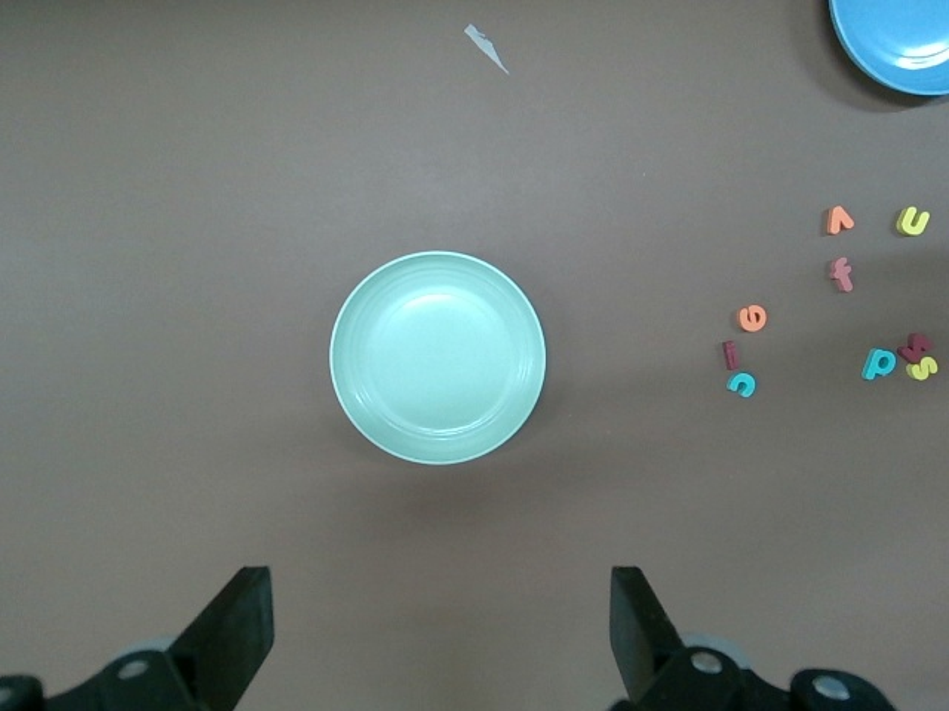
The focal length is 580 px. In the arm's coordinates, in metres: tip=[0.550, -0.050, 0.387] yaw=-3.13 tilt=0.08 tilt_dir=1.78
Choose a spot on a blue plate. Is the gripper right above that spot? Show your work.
Blue plate: pixel (436, 347)
Going straight down, the gripper lands at: (462, 360)
Error right in the picture ~ -0.024 m
Error up in the picture ~ 0.013 m
Picture right, in the arm's axes = (cos(yaw), sin(yaw)) = (cos(-3.13), sin(-3.13)) = (-1.000, -0.012)
Picture up, in the arm's axes = (-sin(yaw), cos(yaw)) = (0.012, -1.000)
Move = error right * picture right + error up * picture up = -0.024 * (-1.000, -0.012) + 0.013 * (0.012, -1.000) = (0.024, -0.013) m
New position = tip + move = (0.550, -0.050) + (0.024, -0.013) = (0.574, -0.063) m
Length of the move = sqrt(0.024**2 + (-0.013)**2) = 0.027 m
Lined up (within 0.02 m)? 0.027 >= 0.02, so no
